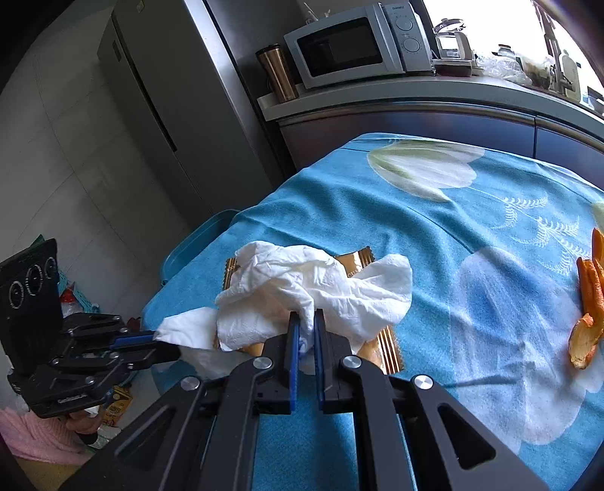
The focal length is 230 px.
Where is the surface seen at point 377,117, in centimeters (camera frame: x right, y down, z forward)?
(17.8, -34.5, 45.8)

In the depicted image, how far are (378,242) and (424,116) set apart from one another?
1.416 ft

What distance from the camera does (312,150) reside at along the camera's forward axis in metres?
0.639

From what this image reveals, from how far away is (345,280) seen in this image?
0.382 ft

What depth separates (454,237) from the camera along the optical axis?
0.151 m

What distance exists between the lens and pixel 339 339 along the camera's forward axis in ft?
0.308

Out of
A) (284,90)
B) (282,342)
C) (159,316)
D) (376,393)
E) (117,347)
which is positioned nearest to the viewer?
(376,393)

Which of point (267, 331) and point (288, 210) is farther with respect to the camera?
point (288, 210)

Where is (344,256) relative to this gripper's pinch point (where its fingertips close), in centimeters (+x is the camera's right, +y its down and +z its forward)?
(2.5, -4.0, 1.9)

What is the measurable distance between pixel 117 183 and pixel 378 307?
4.801 feet

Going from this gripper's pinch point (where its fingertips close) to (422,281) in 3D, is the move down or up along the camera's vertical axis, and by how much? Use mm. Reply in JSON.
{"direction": "up", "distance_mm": 23}

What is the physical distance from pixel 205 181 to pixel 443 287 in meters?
0.988

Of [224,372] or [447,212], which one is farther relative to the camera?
[447,212]

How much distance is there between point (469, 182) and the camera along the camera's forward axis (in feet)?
0.615

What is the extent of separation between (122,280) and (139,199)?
0.497 metres

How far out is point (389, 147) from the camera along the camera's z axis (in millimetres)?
287

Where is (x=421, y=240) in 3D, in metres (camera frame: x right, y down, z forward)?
(0.089, -0.016, 0.160)

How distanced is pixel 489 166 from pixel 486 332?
208 millimetres

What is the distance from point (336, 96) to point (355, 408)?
61.1 cm

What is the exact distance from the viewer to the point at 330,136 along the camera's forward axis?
0.570 m

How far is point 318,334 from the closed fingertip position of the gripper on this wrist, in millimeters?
34

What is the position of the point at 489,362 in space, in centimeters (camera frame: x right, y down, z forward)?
(10.0, 5.4, 8.6)

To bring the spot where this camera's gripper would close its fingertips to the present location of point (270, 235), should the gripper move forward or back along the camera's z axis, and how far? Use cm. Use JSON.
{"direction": "forward", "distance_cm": 10.0}

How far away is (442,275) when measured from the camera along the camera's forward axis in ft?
0.439

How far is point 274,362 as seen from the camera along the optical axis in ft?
0.264

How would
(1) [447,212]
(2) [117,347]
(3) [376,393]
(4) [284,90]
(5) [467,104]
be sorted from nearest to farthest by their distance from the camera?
(3) [376,393], (2) [117,347], (1) [447,212], (5) [467,104], (4) [284,90]

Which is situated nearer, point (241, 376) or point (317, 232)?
point (241, 376)
